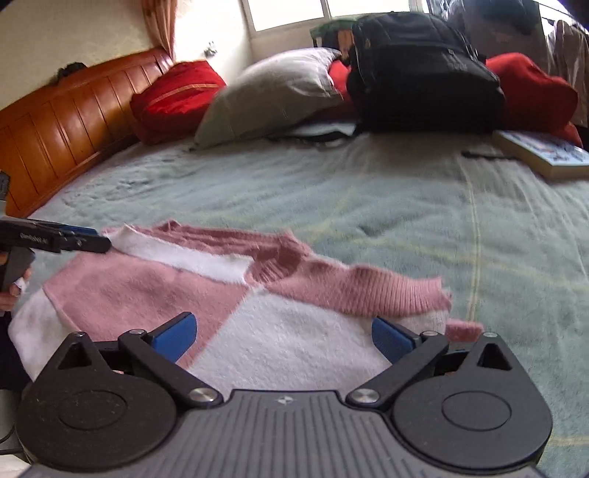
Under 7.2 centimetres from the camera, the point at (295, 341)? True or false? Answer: False
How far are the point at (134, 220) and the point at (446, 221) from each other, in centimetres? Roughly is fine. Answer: 46
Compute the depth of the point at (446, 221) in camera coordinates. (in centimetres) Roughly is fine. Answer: 25
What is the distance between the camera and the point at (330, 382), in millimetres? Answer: 141
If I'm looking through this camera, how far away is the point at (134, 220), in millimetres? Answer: 421
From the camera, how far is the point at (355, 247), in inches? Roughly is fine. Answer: 10
